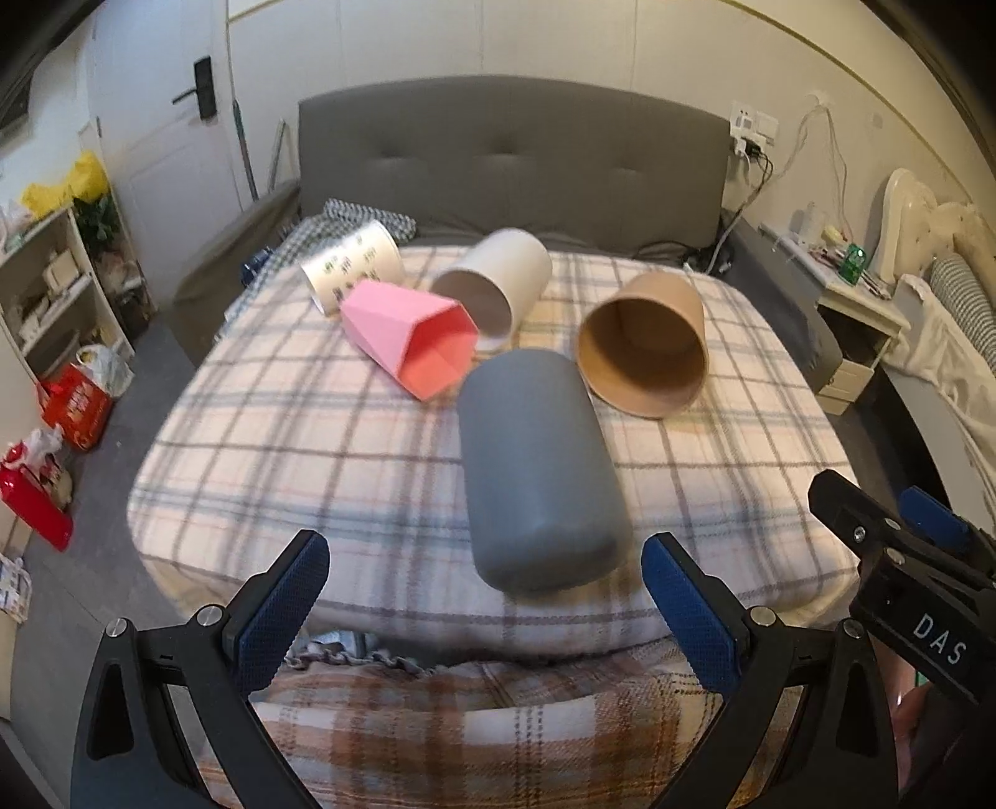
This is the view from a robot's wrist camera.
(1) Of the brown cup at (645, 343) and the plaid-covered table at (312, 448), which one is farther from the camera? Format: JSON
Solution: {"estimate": "brown cup"}
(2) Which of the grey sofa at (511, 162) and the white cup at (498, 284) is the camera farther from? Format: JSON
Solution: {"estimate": "grey sofa"}
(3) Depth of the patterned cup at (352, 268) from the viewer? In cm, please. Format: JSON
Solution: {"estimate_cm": 30.0}
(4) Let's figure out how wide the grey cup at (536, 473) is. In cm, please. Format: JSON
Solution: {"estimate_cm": 6.5}
